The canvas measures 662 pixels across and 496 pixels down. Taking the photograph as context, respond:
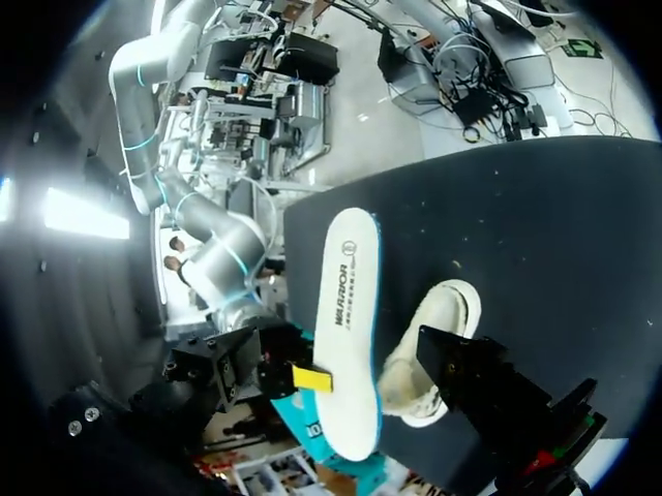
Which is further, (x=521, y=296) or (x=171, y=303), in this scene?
(x=171, y=303)

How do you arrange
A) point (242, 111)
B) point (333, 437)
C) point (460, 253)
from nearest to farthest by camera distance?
point (333, 437)
point (460, 253)
point (242, 111)

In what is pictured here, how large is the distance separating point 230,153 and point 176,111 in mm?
2117

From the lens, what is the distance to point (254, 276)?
1.300 ft

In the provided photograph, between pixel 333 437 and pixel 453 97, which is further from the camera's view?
pixel 453 97

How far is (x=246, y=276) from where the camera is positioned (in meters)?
0.374

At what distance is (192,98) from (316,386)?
217.8cm

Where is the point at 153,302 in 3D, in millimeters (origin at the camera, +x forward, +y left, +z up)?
(3466, 4049, -1065)

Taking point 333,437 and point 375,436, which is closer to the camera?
point 375,436

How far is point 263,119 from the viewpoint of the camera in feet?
6.435

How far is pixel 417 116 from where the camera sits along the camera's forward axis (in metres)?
0.909

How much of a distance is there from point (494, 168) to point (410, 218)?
0.513 ft

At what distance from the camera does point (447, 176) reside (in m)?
0.267

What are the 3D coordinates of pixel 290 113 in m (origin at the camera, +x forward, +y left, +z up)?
(1.568, 0.405, 1.212)

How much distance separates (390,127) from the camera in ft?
3.859

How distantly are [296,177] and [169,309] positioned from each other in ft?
13.542

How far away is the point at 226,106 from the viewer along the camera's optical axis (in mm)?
1469

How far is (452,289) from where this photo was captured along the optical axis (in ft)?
0.755

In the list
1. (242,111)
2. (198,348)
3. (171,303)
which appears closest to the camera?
(198,348)

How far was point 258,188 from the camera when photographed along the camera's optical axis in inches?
49.17

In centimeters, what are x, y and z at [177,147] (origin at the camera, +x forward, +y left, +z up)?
(94.9, 97.6, 65.3)

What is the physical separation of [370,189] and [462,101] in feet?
2.631

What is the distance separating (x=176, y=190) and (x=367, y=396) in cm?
55.9
